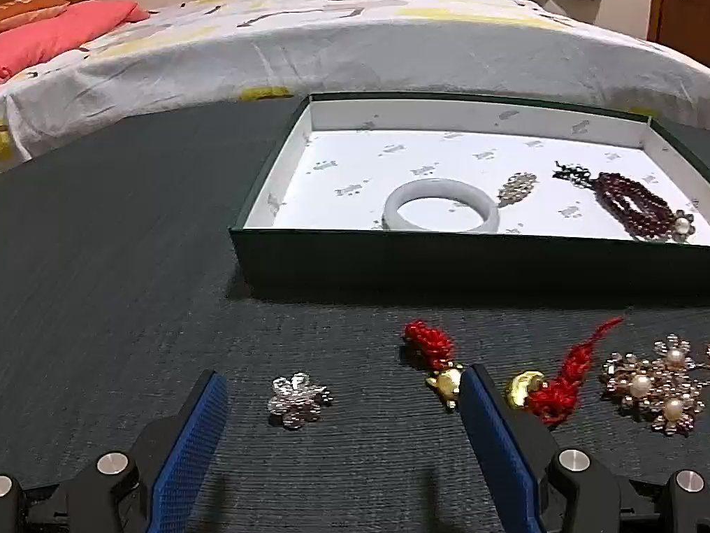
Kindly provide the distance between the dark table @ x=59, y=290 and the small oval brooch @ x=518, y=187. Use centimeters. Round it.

31

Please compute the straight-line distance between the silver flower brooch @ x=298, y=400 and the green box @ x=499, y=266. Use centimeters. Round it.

11

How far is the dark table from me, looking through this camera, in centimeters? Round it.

22

